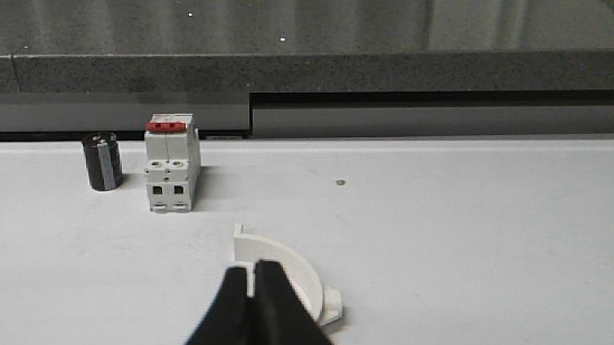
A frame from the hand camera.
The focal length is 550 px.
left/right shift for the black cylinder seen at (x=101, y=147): left 13.6 centimeters
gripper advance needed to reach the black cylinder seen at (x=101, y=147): 35.1 centimeters
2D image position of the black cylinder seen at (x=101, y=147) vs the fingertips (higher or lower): higher
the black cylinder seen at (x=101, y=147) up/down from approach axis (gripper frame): down 8.9 centimeters
